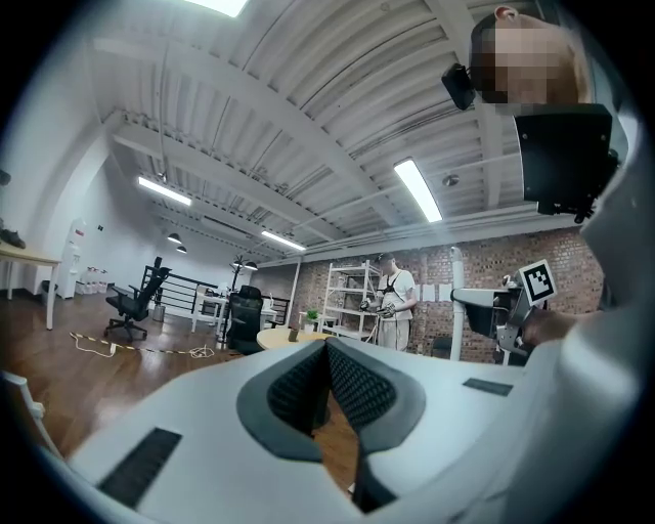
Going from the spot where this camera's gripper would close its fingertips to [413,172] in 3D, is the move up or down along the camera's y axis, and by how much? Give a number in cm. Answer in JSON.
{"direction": "up", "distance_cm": 126.7}

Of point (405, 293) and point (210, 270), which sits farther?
point (210, 270)

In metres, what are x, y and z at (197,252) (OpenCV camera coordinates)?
(-7.139, -0.409, 6.818)

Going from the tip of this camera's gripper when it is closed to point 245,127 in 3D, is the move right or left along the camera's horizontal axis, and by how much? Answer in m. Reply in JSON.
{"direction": "left", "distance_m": 1.595}

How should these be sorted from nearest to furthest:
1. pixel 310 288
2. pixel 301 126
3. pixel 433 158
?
pixel 301 126
pixel 433 158
pixel 310 288

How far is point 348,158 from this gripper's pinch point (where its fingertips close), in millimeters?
3218

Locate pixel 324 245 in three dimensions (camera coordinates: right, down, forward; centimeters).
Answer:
(-18.5, -57.3, 594.2)

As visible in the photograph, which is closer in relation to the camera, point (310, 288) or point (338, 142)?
point (338, 142)

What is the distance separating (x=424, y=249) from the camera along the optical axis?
4.060 meters

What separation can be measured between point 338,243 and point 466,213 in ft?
14.092

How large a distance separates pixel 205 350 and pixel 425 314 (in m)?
5.373

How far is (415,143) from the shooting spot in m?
2.149

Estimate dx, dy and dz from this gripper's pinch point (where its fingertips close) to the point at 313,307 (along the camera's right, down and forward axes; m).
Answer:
(-0.700, 2.009, 6.364)

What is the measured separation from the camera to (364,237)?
4.790m

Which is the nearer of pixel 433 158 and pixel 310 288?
pixel 433 158

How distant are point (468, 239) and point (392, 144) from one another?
3115 millimetres

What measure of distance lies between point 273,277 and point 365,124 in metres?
8.957

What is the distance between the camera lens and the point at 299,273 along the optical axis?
25.674 feet

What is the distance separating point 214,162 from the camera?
111.81 inches

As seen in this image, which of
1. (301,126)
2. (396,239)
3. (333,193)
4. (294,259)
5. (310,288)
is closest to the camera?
(301,126)

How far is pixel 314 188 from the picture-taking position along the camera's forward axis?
149.30 inches

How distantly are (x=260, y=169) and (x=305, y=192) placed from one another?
131.0cm

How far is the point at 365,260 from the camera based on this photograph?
5431mm

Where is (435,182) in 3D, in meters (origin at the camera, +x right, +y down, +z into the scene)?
(2.442, -1.788, 2.946)

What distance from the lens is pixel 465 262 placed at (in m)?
3.212

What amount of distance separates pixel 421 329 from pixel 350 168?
4.127 meters

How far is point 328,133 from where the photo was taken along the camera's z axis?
2.275 metres
